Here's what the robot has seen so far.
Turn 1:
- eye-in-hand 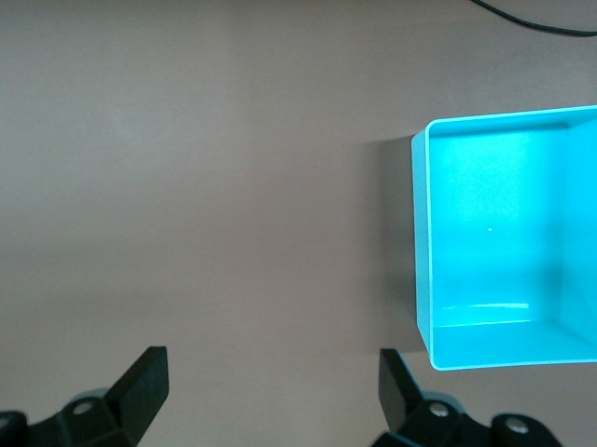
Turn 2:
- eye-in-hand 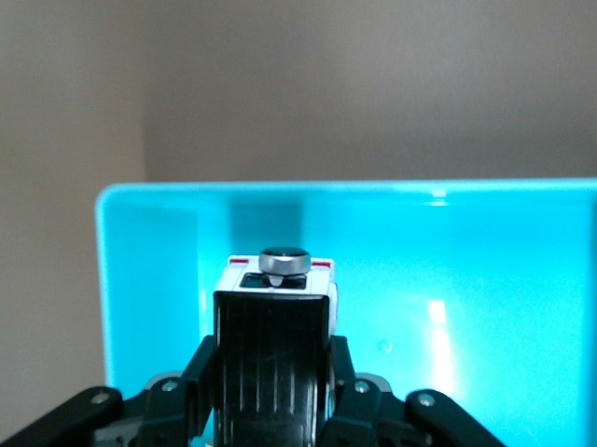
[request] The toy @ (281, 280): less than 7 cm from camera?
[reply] no
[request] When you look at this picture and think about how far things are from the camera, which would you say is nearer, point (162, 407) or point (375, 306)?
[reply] point (162, 407)
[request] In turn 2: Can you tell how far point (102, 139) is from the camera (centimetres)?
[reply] 25.7 cm
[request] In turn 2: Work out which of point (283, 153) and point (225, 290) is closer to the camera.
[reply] point (225, 290)
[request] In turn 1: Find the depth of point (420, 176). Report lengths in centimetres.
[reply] 43.9 cm
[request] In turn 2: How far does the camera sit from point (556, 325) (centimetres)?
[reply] 22.8 cm
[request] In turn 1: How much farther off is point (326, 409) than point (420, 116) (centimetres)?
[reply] 8.6 cm
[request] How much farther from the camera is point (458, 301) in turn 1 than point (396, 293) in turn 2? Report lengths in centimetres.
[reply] 30.9 cm
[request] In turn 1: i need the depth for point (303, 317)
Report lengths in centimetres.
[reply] 55.9 cm
